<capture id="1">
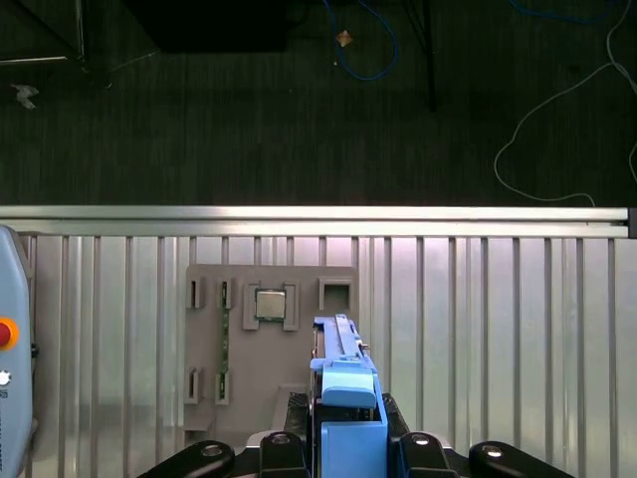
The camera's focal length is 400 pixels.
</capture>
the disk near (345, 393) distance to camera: 12.5 centimetres.
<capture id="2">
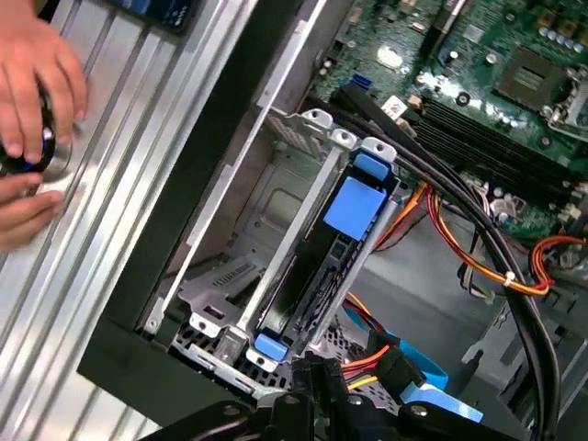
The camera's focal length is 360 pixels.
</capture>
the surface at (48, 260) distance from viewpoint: 37.7 centimetres.
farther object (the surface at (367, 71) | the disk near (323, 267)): The surface at (367, 71).
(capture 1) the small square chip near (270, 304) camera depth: 46.0 centimetres.
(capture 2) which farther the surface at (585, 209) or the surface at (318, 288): The surface at (585, 209).
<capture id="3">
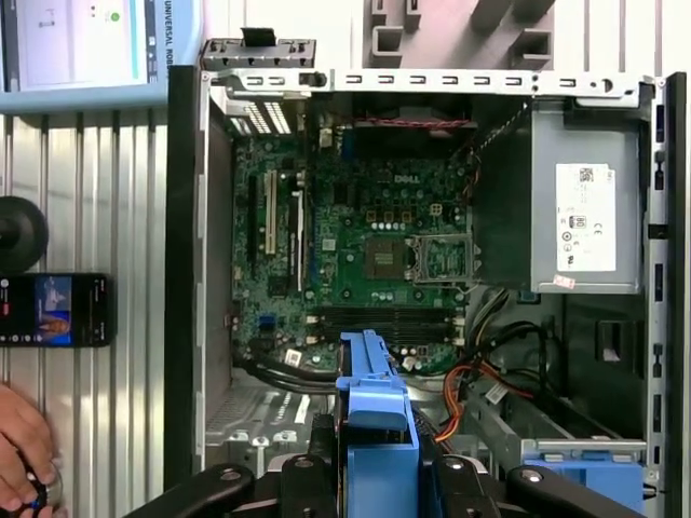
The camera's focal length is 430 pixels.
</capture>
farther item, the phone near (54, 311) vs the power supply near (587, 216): The phone.
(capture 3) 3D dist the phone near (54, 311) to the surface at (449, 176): 44.5 centimetres.
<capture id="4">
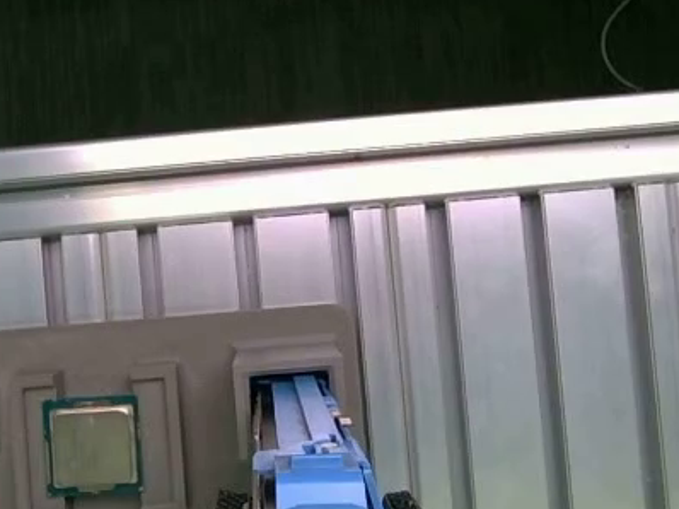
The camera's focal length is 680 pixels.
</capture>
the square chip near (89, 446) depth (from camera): 24.9 centimetres.
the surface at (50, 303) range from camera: 26.6 centimetres.
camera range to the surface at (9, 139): 103.1 centimetres.
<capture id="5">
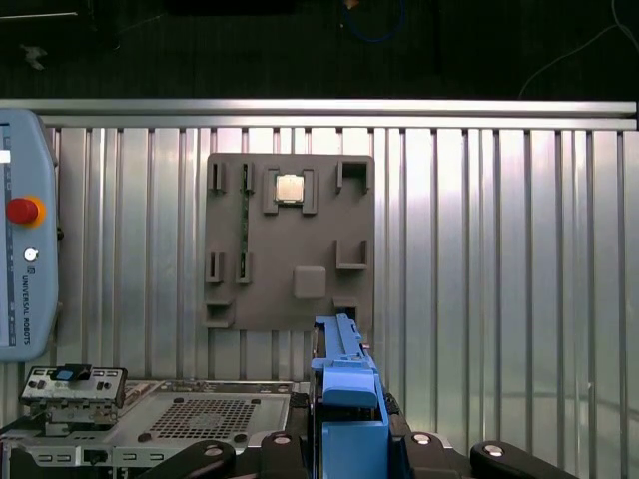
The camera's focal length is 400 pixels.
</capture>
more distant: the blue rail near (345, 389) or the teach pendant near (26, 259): The teach pendant.
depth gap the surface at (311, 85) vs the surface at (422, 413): 82.6 centimetres.
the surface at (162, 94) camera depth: 131.7 centimetres.
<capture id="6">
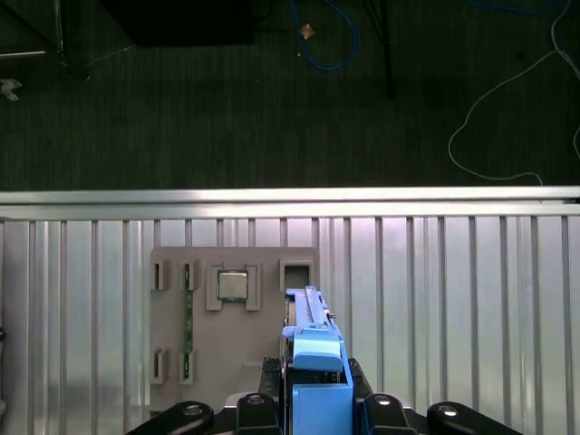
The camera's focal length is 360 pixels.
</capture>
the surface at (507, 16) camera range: 130.7 centimetres.
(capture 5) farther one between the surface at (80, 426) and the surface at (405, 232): The surface at (405, 232).
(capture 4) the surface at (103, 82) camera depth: 104.3 centimetres.
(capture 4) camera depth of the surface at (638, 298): 29.2 centimetres.
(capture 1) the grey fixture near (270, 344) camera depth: 46.9 centimetres.
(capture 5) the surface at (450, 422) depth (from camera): 49.0 centimetres.
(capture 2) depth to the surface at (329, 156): 18.3 centimetres.
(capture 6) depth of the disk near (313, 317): 16.5 centimetres.
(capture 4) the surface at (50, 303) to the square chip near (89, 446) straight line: 6.0 centimetres.
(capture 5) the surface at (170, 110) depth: 49.3 centimetres.
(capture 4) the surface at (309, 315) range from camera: 27.1 centimetres.
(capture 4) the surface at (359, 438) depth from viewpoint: 27.5 centimetres.
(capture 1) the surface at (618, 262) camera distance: 48.4 centimetres.
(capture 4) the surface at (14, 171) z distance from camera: 26.3 centimetres.
